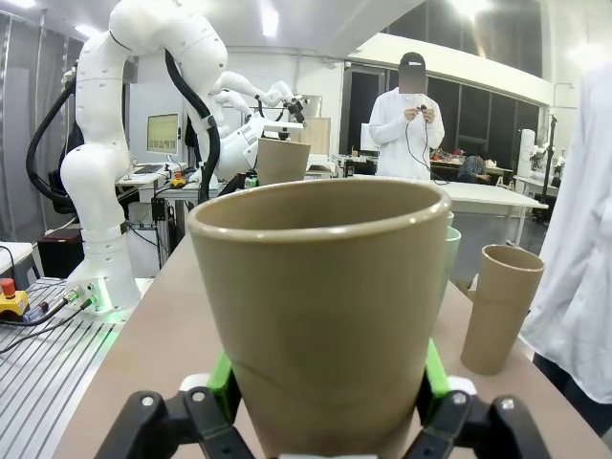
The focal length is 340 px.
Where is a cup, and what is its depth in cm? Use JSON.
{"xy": [320, 306], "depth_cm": 7.0}
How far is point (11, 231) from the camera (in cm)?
283.2
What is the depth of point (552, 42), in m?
4.66
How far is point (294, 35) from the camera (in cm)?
492.1
